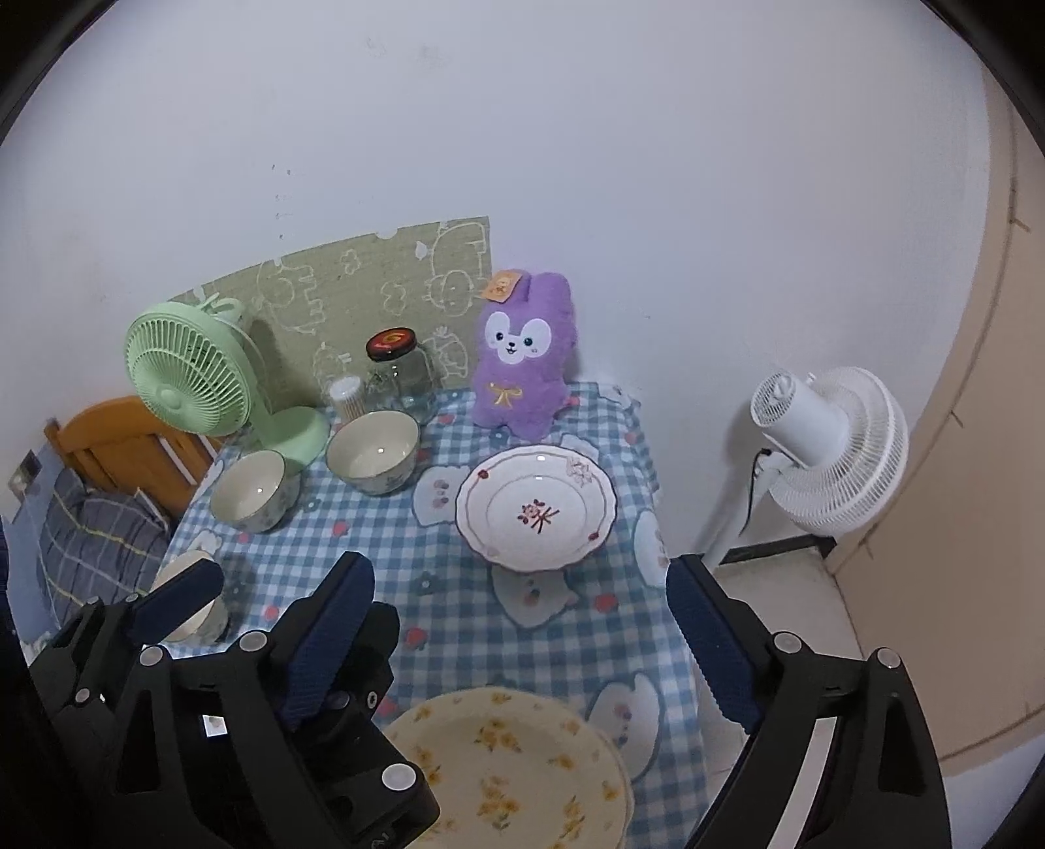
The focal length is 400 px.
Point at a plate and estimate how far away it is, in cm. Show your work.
Position in the image: (535, 508)
Endpoints: (457, 516), (615, 499)
Span in the image = sqrt((615 - 457)^2 + (516 - 499)^2) = 159 px
True span: about 17.4 cm
Distance from the camera = focal length * true span / span in the image = 400 * 17.4 / 159 = 43.8 cm
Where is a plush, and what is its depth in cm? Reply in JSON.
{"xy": [528, 334], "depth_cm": 48.8}
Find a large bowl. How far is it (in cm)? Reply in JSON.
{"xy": [371, 452], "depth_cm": 51.1}
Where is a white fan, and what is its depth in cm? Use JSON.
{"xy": [836, 428], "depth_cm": 46.6}
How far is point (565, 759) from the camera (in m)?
0.24
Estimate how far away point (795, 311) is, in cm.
53.8
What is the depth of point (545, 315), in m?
0.48
